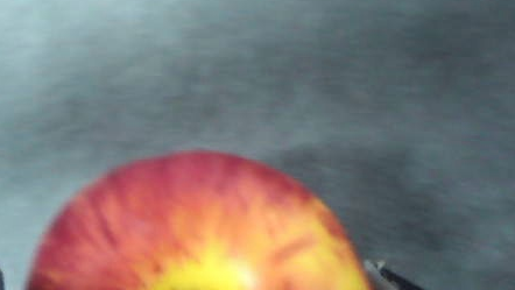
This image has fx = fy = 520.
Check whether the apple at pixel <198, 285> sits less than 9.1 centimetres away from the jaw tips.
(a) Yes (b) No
a

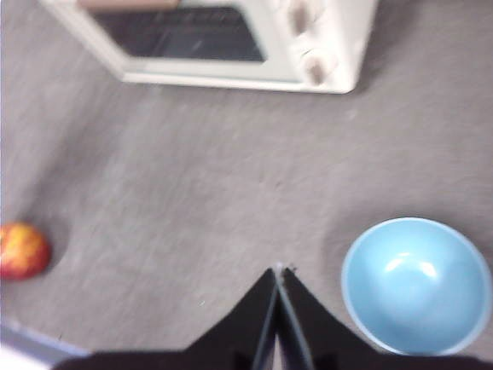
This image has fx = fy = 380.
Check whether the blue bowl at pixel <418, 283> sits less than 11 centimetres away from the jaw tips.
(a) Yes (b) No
b

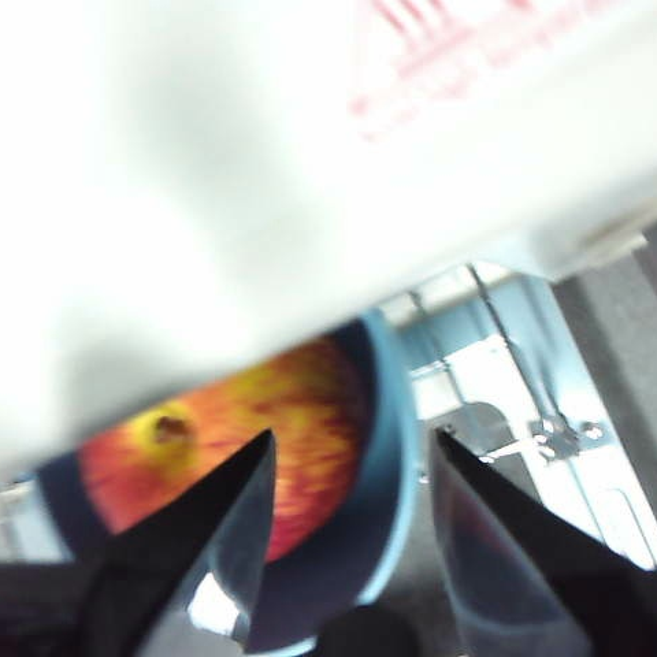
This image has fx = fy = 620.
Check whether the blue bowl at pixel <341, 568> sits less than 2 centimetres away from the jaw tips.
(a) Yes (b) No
b

